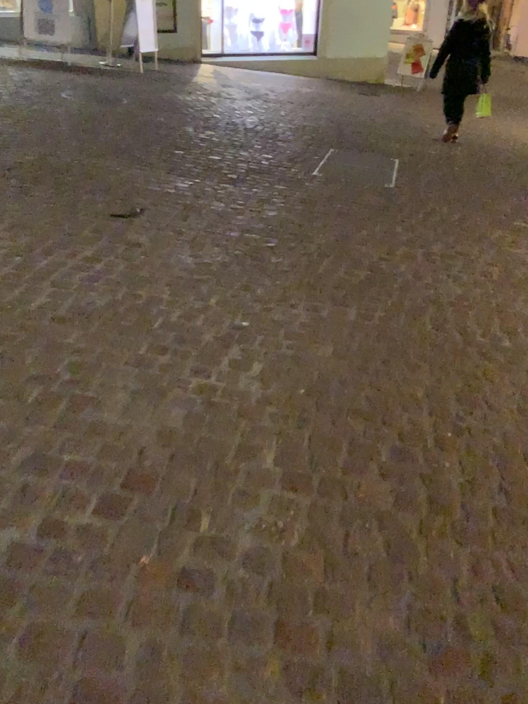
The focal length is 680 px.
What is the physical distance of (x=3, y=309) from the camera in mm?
2640

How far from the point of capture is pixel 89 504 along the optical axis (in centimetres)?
172

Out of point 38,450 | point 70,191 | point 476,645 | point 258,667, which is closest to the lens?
point 258,667

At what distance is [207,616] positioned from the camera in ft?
4.77

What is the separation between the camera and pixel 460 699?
1344 mm

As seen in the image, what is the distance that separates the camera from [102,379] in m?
2.25

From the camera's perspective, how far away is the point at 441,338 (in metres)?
2.85

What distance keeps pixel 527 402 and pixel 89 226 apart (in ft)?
7.84

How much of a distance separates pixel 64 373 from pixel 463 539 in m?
1.36

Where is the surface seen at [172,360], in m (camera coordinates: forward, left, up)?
(2.42, 0.33, -0.03)

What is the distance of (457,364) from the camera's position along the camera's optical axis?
265 centimetres

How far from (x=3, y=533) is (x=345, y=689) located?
857 millimetres

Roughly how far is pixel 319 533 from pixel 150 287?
5.25 ft

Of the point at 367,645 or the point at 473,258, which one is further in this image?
the point at 473,258

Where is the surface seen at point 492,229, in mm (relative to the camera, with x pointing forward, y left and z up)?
(4460, -1505, 806)

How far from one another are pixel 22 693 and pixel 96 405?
0.99 metres

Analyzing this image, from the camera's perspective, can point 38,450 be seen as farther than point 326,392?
No

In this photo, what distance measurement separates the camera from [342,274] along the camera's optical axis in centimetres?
339

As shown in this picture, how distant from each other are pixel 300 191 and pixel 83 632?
3.78m

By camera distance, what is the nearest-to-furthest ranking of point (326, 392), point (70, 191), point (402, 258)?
point (326, 392), point (402, 258), point (70, 191)

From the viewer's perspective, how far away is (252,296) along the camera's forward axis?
3.00 m

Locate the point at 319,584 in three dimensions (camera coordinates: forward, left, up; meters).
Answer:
(1.56, -0.13, -0.54)
